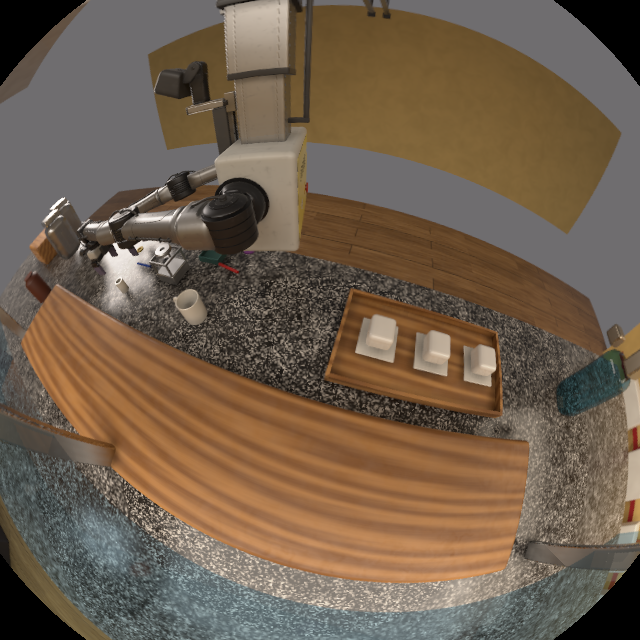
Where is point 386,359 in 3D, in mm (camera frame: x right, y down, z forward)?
(181, 108, 627)

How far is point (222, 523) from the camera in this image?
0.36m

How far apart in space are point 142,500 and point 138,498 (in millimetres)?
15

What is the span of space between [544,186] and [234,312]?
6744mm

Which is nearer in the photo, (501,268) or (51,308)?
(51,308)

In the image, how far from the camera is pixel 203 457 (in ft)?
1.44

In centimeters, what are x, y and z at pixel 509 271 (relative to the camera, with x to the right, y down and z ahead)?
(244.1, -62.5, 235.4)

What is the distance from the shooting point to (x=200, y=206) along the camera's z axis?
399 mm

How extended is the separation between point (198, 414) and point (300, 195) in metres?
0.59

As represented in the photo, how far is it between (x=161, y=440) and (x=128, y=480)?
0.556ft

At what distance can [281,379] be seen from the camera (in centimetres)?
62.0

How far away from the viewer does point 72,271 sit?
84.9 cm

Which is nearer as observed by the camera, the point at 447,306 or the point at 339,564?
the point at 339,564

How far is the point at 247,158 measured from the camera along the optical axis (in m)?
0.39

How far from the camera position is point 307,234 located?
2.42 m

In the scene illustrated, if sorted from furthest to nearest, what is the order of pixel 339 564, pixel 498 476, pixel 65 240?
1. pixel 65 240
2. pixel 498 476
3. pixel 339 564

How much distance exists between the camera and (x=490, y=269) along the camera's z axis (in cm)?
232.8

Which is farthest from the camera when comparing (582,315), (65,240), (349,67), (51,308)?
(349,67)

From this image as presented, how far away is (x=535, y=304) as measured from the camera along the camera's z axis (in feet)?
6.83

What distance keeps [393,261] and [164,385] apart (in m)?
2.21

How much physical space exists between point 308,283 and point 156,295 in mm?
587

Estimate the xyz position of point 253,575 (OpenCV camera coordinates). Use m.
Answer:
(-0.161, 0.619, 0.321)
